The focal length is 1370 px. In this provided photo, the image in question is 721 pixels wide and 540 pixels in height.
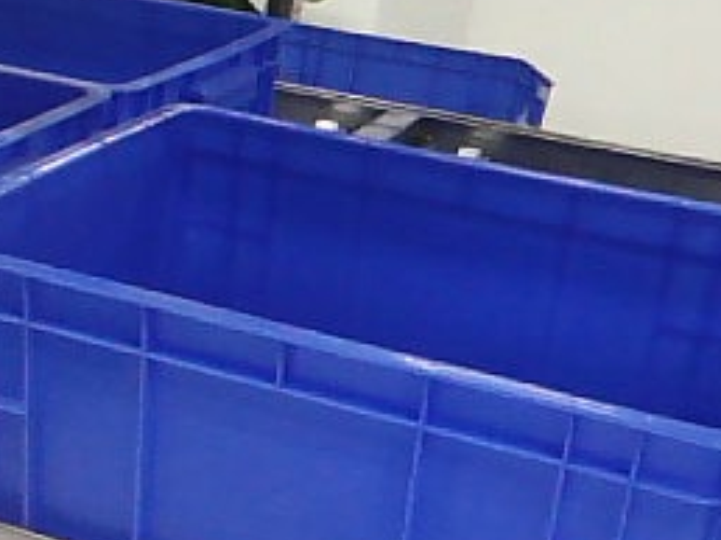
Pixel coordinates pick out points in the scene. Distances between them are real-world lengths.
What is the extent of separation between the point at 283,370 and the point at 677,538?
18.5 cm

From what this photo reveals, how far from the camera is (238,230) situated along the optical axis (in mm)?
950

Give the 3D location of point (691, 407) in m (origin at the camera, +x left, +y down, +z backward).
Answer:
(-0.208, 0.087, -0.876)

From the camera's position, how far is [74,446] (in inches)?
26.71

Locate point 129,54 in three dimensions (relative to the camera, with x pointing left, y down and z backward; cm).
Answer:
(21.7, -20.1, -130.2)

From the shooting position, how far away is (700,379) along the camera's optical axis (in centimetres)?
87.1

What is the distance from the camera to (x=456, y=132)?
1.576 meters

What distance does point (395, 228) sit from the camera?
35.94 inches

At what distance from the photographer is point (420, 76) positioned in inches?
93.12

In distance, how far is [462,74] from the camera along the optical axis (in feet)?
7.683

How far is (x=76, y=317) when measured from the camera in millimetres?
649

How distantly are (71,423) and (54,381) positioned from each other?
0.023 meters

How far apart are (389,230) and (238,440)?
0.992 feet

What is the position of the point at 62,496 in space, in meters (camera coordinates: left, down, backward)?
(0.153, 0.116, -0.692)

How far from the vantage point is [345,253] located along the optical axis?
929 millimetres
